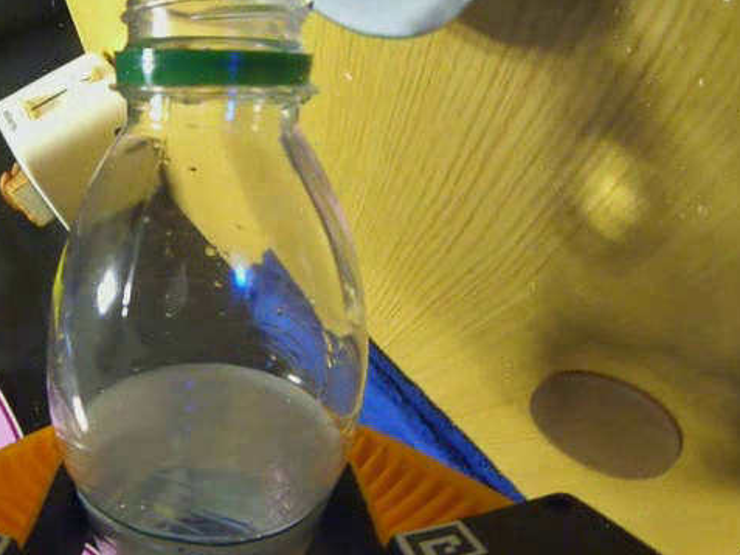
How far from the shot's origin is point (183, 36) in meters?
0.065

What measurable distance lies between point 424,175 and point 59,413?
19.4cm

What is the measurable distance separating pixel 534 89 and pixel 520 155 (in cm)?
3.4

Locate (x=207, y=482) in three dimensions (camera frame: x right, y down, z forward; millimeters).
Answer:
(-26, 44, 82)

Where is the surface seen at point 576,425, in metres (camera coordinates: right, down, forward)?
(0.127, 0.099, 0.263)

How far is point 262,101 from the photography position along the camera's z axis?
73mm

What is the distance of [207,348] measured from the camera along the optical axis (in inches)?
2.94

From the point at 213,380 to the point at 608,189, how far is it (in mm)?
150

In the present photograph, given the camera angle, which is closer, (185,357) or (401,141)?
(185,357)

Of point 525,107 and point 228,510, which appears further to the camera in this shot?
point 525,107

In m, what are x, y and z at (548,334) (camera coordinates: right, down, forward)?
(0.091, 0.034, 0.238)

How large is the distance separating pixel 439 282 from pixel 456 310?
22 millimetres

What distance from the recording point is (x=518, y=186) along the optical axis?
0.195 meters

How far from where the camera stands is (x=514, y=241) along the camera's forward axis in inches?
8.60

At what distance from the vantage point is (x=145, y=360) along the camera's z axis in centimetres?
7.3

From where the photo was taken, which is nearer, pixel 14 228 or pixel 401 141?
pixel 401 141

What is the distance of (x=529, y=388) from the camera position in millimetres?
278

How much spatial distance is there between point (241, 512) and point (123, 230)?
2.57 inches

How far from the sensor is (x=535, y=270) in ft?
0.717

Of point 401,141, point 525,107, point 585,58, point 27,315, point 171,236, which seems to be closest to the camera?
point 171,236

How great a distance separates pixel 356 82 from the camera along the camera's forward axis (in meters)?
0.218

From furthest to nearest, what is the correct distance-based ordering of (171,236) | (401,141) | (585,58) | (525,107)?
(401,141)
(525,107)
(585,58)
(171,236)

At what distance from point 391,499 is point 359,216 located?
22.2 centimetres
